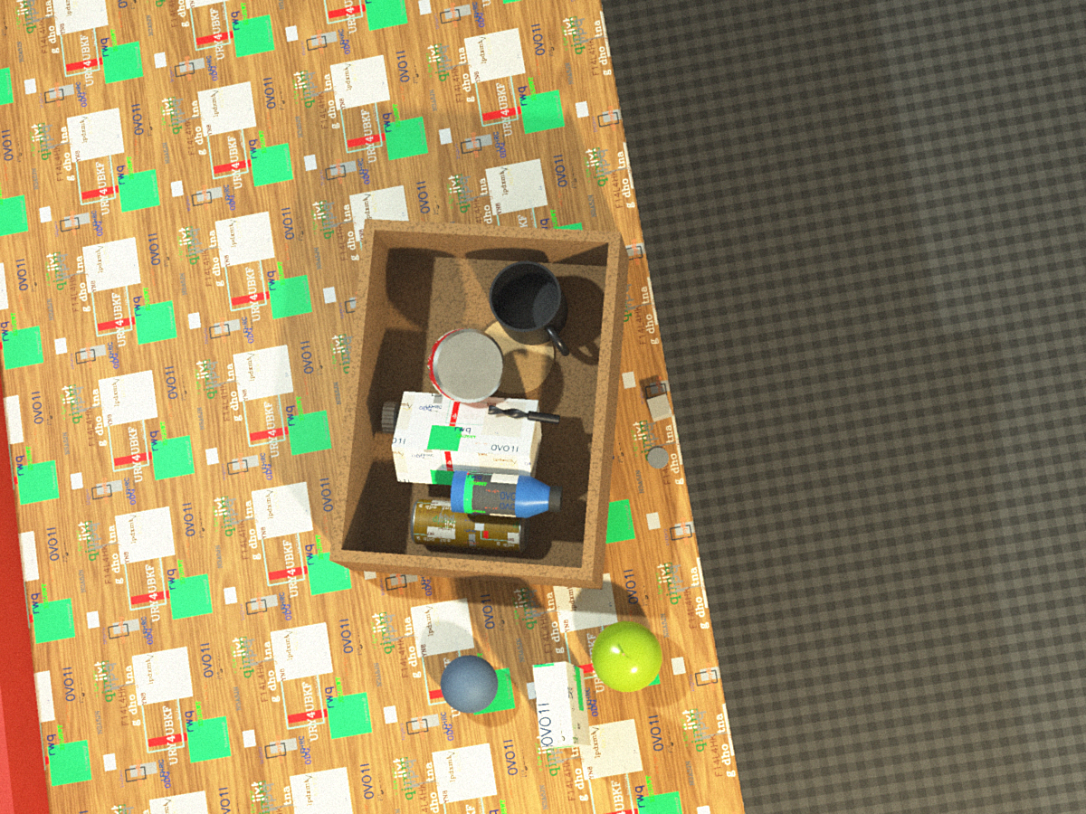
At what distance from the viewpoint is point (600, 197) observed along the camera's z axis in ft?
8.02

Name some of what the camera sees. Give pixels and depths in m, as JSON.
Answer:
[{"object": "block", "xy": [660, 408], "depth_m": 2.365}, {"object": "can", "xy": [466, 528], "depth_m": 2.336}]

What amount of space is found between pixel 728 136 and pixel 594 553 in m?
1.04

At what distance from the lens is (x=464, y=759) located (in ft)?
7.70

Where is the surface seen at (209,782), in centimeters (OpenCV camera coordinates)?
(-39.3, 44.3, 237.7)

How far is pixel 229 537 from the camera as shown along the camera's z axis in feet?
7.96

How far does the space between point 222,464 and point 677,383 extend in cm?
83.4

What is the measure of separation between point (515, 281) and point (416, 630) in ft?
1.42

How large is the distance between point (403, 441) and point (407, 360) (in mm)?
163

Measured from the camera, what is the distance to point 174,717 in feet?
7.86

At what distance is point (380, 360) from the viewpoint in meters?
2.42

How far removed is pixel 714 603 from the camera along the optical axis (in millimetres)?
2959

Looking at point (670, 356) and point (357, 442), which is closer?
point (357, 442)

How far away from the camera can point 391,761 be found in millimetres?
2355

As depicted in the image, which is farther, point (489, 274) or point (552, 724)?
point (489, 274)

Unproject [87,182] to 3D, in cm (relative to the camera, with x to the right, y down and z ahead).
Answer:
(-57.1, -28.2, 252.8)

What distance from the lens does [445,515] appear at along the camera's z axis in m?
2.34

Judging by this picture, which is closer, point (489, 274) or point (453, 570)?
point (453, 570)
